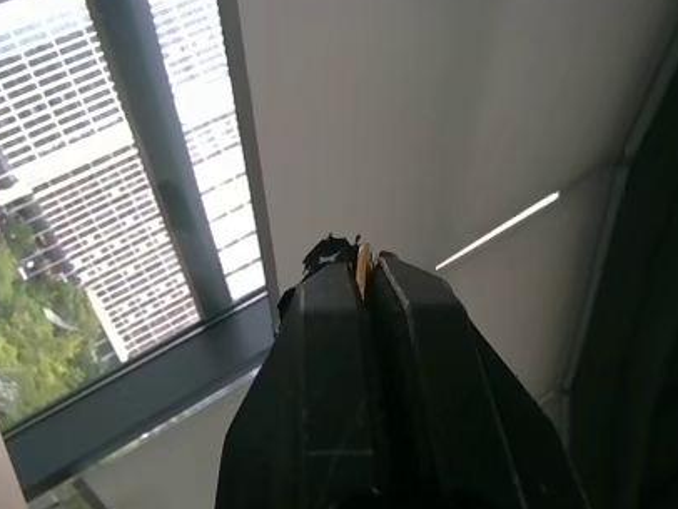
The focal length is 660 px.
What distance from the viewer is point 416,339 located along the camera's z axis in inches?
2.80

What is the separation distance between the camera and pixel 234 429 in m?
0.068

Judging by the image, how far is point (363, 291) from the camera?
92mm

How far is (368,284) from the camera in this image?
9.4 centimetres

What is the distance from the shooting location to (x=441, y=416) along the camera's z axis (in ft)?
0.209

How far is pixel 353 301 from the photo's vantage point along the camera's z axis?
8.2cm

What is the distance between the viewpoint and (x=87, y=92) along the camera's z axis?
136.4 centimetres

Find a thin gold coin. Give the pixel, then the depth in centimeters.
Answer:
(361,271), 9.9 centimeters
